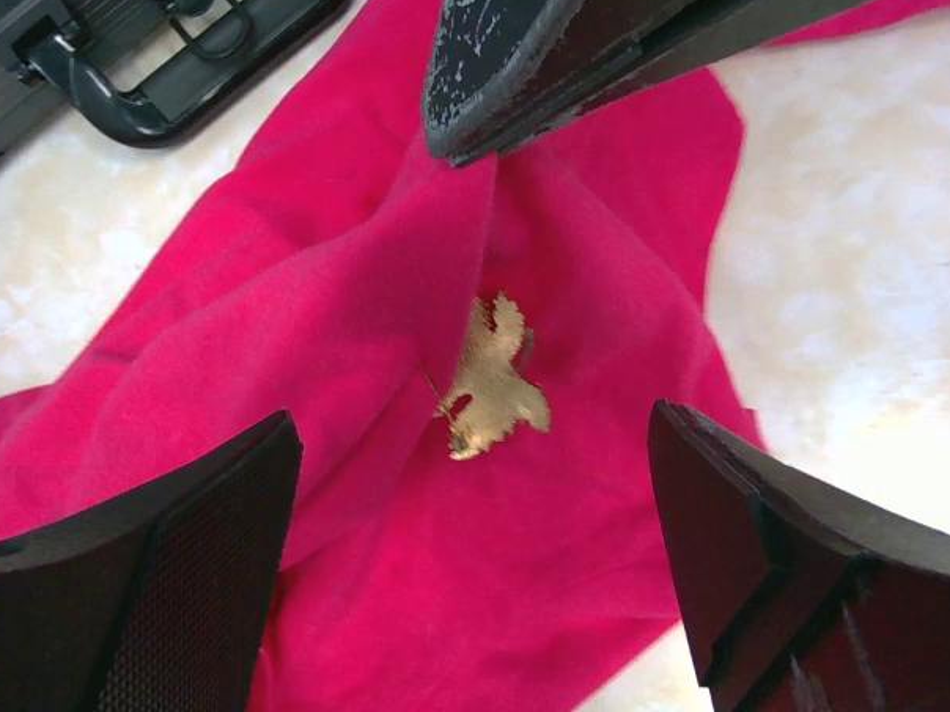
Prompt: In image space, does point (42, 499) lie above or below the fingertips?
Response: below

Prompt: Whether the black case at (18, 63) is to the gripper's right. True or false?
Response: false

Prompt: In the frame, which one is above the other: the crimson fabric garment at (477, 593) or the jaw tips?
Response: the jaw tips

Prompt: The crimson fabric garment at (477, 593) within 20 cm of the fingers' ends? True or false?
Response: true

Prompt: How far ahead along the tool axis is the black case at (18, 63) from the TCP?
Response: approximately 18.1 cm

